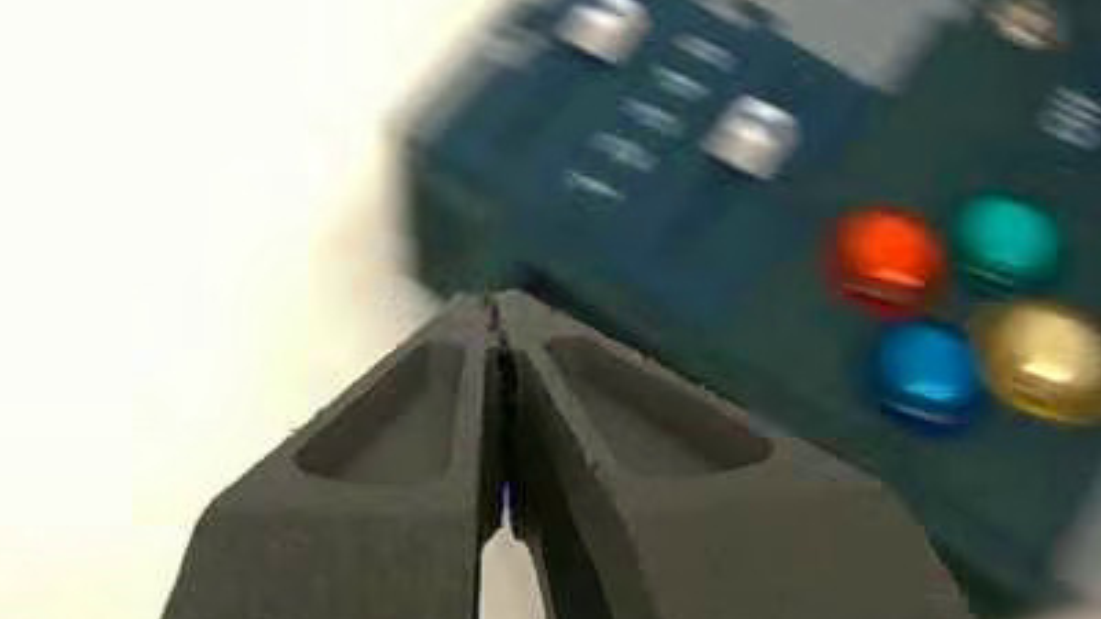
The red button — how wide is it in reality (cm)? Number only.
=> 2.9
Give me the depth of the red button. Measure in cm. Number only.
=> 32.7
